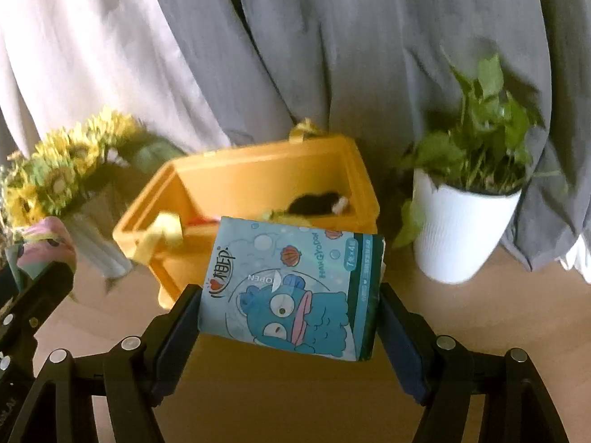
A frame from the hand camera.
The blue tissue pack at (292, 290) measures 4.7 cm across.
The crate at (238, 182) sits 41.7 cm from the camera.
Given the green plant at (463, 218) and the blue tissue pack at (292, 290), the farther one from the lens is the green plant.
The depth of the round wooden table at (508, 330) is 23.9 cm.
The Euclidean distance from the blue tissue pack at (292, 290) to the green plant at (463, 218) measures 22.7 cm.
